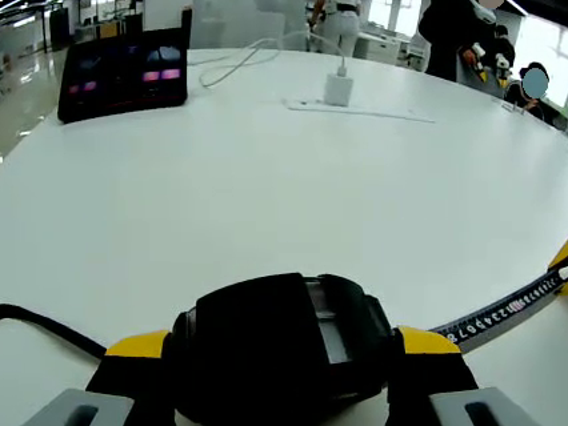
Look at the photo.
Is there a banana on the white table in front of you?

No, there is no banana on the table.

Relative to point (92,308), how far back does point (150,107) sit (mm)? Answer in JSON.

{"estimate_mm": 237}

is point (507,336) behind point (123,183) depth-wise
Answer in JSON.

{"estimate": false}

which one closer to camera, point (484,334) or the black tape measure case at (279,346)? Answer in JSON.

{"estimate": "black tape measure case at (279,346)"}

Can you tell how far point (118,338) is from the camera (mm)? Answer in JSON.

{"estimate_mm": 132}

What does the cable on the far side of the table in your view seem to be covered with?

It seems to be covered with white plastic or rubber.

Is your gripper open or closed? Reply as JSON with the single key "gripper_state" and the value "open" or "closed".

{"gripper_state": "open"}

